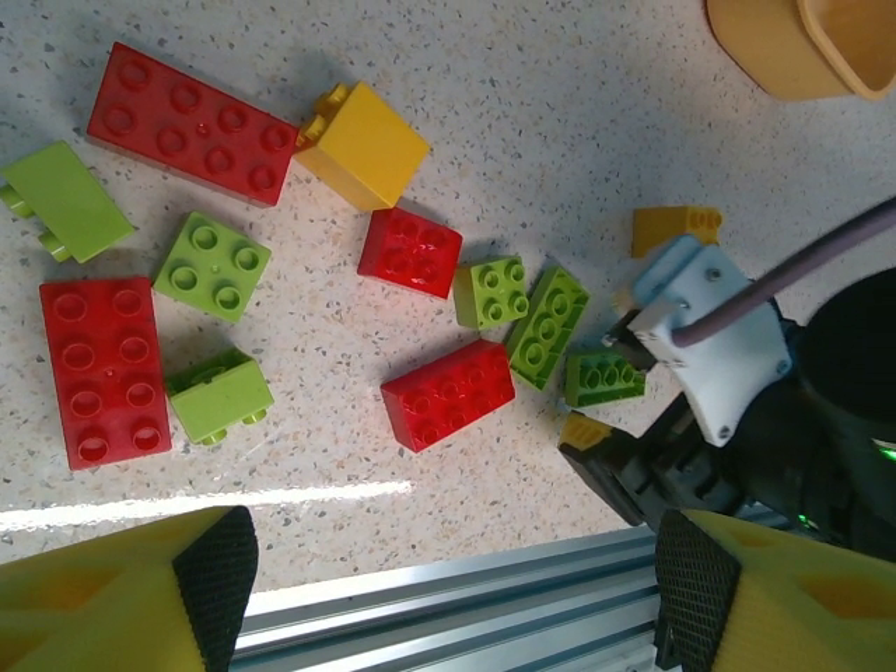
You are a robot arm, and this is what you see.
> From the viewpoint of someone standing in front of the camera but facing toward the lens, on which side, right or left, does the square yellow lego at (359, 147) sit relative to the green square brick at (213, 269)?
Left
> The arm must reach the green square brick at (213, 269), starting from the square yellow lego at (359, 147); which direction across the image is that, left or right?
Left
